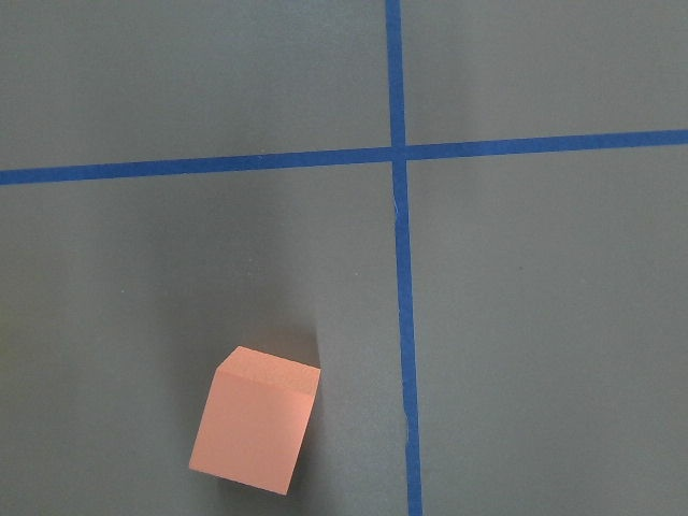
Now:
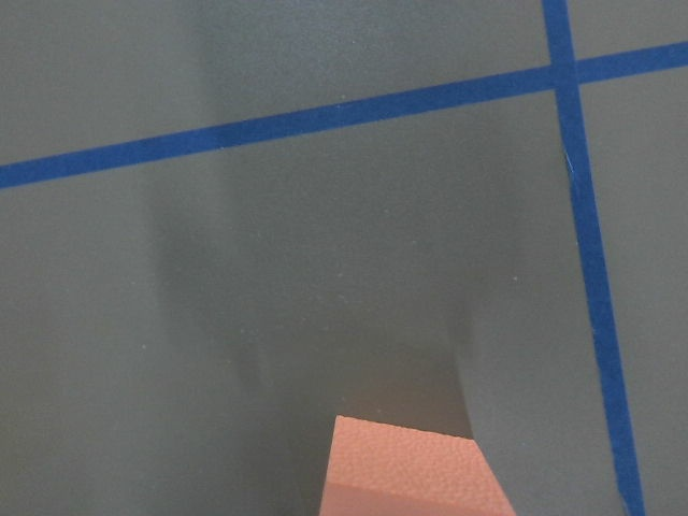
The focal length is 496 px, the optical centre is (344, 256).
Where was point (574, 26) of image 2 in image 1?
[407, 124]
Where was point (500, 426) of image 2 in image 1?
[338, 362]
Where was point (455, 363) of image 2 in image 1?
[314, 322]
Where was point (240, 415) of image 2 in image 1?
[179, 340]
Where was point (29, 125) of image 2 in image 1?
[63, 144]
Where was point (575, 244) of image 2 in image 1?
[394, 257]
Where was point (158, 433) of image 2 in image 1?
[126, 346]
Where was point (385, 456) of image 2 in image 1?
[257, 366]
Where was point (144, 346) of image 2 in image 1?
[123, 291]
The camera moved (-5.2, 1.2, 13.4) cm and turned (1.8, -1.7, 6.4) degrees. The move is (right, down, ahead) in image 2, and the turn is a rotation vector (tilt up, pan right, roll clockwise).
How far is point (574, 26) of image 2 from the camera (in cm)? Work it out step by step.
Same point in image 1: (407, 124)
Lens distortion: small
With the camera's turn undone = (407, 124) rotated by (-1.8, 1.7, -6.4) degrees = (407, 133)
Parallax in x = 407 − 574 = -167 px
Pixels from centre = 407 − 344 = 63 px
Depth = (focal length × move right − pixels from centre × move ahead) ÷ parallax = (496 × (-5.2) − 63 × 13.4) ÷ (-167) = (-2579.2 − 844.2) ÷ (-167) = -3423.4 ÷ (-167) = 20.5 cm
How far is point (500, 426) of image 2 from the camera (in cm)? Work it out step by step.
Same point in image 1: (338, 362)
Lens distortion: small
With the camera's turn undone = (338, 362) rotated by (-1.8, 1.7, -6.4) degrees = (366, 378)
Parallax in x = 366 − 500 = -134 px
Pixels from centre = 366 − 344 = 22 px
Depth = (focal length × move right − pixels from centre × move ahead) ÷ parallax = (496 × (-5.2) − 22 × 13.4) ÷ (-134) = (-2579.2 − 294.8) ÷ (-134) = -2874 ÷ (-134) = 21.4 cm
